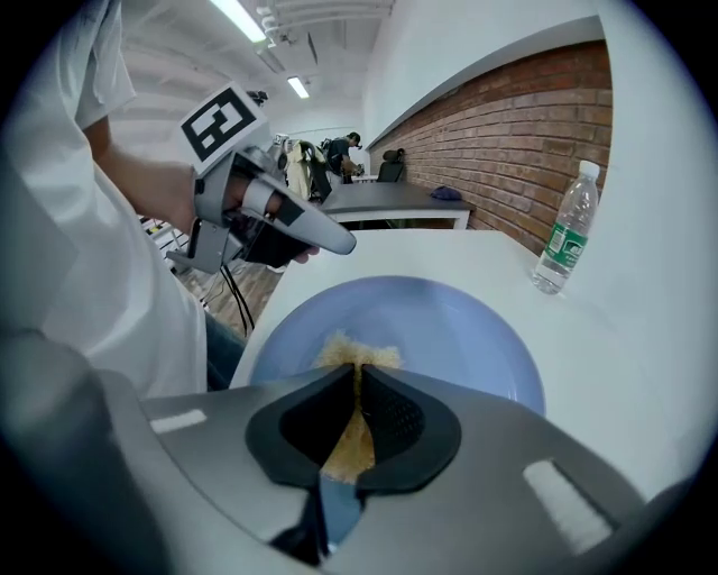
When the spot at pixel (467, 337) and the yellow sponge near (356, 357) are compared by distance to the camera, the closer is the yellow sponge near (356, 357).
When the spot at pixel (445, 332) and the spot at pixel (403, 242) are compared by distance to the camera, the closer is the spot at pixel (445, 332).
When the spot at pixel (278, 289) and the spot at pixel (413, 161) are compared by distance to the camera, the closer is the spot at pixel (278, 289).
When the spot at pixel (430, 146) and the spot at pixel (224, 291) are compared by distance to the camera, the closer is the spot at pixel (430, 146).
